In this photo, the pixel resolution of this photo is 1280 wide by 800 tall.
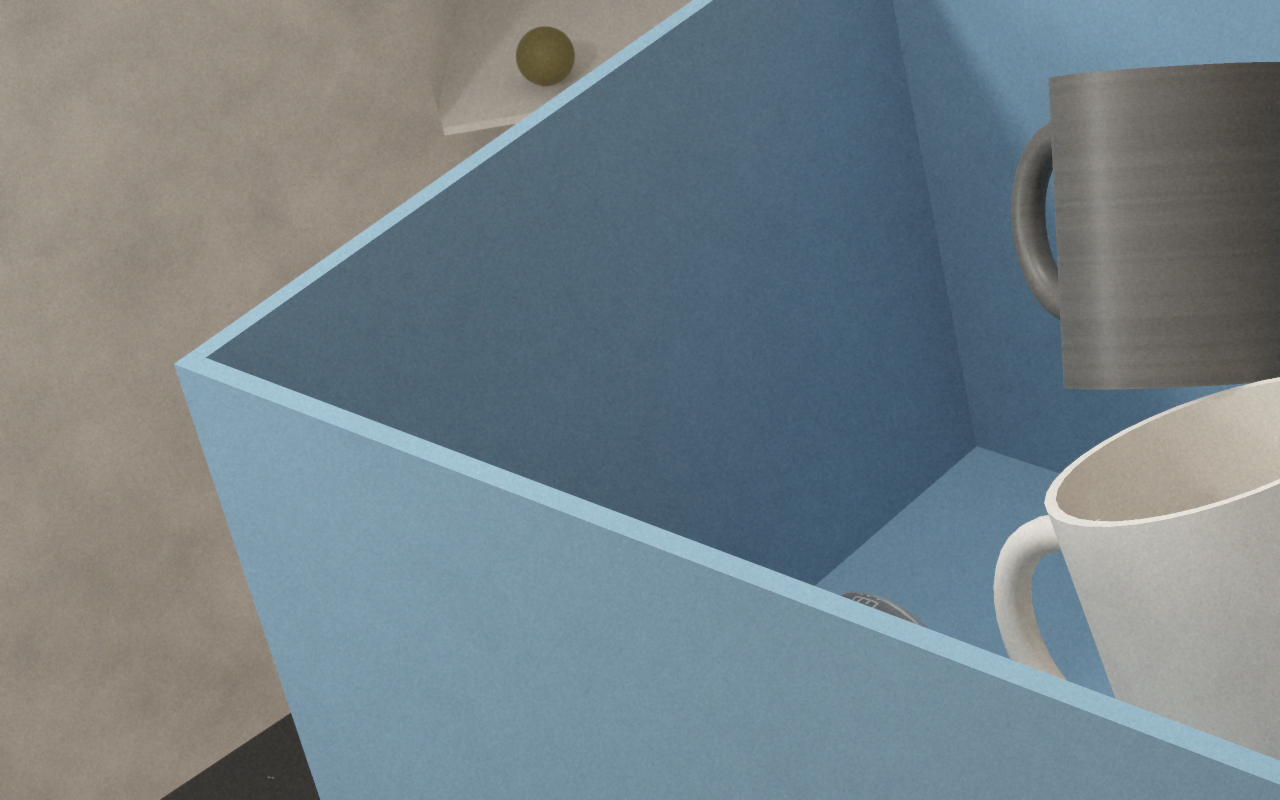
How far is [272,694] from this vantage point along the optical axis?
1624 millimetres

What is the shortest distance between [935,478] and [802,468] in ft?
0.242

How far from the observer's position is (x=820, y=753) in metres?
0.830

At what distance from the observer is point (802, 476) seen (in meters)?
1.152

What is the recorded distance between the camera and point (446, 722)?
95.2cm

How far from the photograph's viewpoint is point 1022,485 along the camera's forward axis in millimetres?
1194

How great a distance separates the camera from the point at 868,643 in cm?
79.1

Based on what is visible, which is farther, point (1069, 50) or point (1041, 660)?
point (1069, 50)

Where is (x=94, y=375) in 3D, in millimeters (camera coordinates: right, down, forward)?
(-234, -11, 1503)

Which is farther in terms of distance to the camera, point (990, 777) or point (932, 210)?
point (932, 210)

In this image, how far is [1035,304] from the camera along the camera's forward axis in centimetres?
115.6

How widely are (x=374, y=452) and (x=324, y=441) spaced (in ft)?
0.068

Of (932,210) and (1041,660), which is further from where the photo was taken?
(932,210)

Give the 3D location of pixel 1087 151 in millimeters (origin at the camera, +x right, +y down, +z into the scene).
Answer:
(117, -65, 917)

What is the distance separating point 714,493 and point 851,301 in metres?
0.082

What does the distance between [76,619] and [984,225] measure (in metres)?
0.550

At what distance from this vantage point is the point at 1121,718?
29.29 inches
